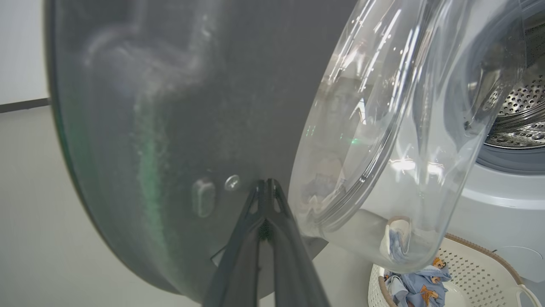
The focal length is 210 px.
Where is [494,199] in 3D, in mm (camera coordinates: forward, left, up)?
(419, -466, -108)

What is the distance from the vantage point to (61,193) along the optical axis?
65.6 centimetres

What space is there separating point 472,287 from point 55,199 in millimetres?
1165

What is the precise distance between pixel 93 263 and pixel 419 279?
76.5 cm

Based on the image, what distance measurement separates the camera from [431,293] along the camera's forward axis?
396 millimetres

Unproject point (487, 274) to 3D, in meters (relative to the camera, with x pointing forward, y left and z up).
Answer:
(0.438, -0.480, -0.281)

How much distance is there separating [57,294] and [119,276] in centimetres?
14.2

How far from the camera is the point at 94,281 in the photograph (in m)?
0.495

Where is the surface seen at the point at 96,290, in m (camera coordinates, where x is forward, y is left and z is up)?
(0.481, 0.409, -0.337)

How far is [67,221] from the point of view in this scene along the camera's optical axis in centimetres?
60.8

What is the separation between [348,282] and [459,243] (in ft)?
0.861

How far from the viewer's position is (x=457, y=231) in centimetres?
50.4

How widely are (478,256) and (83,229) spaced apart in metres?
1.005

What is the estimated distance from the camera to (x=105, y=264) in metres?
0.524

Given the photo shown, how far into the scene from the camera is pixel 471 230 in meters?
0.481

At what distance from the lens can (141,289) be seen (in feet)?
1.591

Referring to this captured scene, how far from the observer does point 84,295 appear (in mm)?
471
